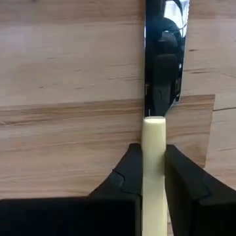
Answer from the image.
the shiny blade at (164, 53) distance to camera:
3.0 inches.
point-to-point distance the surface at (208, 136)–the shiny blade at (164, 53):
1.7 inches.
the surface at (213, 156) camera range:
3.9 inches.
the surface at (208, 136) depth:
3.6 inches.
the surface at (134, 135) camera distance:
3.7 inches.
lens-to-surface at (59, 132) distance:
3.8 inches.
